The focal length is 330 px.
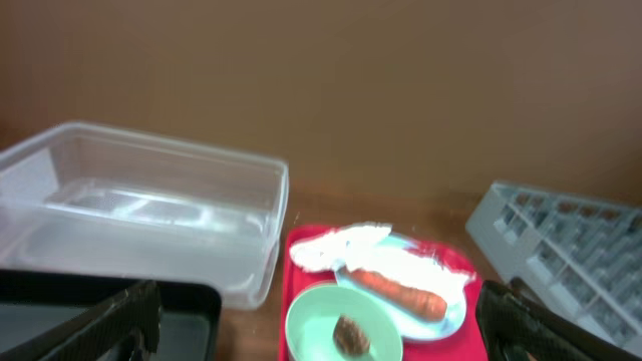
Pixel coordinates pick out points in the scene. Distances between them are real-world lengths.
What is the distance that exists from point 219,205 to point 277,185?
0.104 m

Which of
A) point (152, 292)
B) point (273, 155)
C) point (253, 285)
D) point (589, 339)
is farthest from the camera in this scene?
point (273, 155)

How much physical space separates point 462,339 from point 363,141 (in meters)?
0.367

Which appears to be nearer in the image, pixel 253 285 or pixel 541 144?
pixel 253 285

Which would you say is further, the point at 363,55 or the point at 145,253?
the point at 363,55

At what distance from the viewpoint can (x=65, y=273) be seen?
0.318 meters

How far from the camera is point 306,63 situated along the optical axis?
551 millimetres

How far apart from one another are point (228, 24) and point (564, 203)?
0.715m

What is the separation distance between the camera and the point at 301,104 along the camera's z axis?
58.8 cm

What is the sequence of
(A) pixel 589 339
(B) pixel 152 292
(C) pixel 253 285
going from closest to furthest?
(A) pixel 589 339 < (B) pixel 152 292 < (C) pixel 253 285

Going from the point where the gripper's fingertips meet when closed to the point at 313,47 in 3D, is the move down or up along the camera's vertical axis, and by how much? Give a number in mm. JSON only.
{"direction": "up", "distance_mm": 256}

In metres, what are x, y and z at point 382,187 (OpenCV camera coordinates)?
(0.128, 0.011, 0.681)

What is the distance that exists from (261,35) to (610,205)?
2.489 feet

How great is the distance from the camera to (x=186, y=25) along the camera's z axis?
0.515 metres

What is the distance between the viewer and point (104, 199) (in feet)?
1.556

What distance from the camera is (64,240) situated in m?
0.367

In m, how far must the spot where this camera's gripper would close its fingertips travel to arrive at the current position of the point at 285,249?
0.370

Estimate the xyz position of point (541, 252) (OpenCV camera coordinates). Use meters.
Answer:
(0.326, 0.104, 0.478)

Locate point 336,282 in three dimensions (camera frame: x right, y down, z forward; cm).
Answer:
(2.0, 13.4, 43.4)

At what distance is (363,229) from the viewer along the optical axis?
44.8 cm

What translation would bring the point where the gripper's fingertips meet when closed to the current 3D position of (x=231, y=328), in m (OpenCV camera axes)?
(-0.097, 0.125, 0.255)

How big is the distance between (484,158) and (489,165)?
0.072 ft

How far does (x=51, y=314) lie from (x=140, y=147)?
0.766 feet

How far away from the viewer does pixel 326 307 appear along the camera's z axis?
1.229 ft

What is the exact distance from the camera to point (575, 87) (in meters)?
0.584

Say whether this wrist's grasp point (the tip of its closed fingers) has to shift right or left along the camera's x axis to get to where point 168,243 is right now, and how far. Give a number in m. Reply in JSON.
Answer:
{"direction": "left", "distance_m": 0.154}

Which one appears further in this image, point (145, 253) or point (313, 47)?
point (313, 47)
